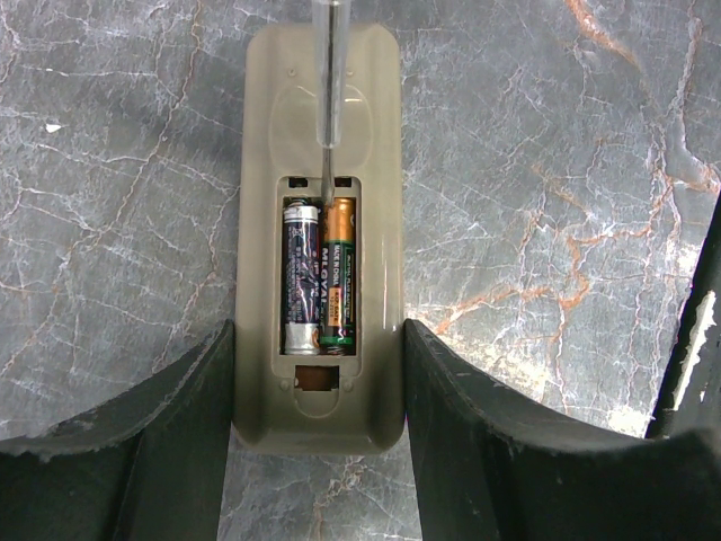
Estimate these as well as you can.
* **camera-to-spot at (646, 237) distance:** 185 mm
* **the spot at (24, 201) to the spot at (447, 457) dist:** 144 mm
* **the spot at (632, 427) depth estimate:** 172 mm
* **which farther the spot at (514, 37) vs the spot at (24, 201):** the spot at (514, 37)
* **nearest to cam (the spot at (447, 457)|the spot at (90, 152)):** the spot at (447, 457)
